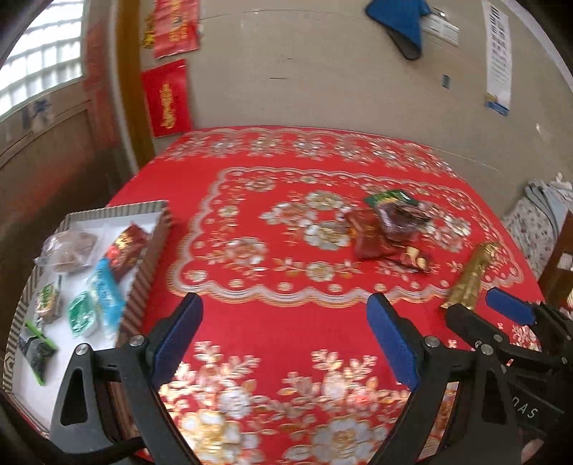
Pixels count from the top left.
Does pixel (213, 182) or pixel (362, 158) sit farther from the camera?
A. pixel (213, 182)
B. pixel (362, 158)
B. pixel (362, 158)
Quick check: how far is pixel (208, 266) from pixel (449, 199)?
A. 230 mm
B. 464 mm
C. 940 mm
B. 464 mm
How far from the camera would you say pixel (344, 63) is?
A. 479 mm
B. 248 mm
A. 479 mm
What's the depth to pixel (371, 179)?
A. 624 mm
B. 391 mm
B. 391 mm
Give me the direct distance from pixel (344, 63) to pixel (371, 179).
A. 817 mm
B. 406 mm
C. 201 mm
B. 406 mm
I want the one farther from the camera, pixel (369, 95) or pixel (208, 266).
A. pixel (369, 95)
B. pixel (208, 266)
A. pixel (369, 95)
